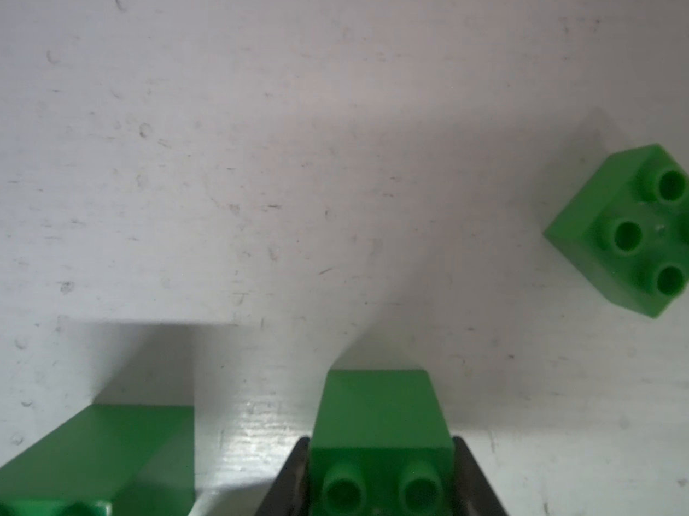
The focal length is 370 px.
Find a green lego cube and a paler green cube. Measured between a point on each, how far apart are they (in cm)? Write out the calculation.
Green lego cube: at (640, 229), depth ~ 9.5 cm
Paler green cube: at (381, 443), depth ~ 8.1 cm
Offset in the image plane ~ 8.0 cm
Depth offset = 9.5 - 8.1 = 1.4 cm
Straight-line distance = sqrt(offset in the image plane**2 + depth offset**2) = sqrt(8.0**2 + 1.4**2) = 8.1 cm
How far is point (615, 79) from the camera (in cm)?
11.3
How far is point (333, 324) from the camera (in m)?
0.115
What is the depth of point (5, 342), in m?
0.110
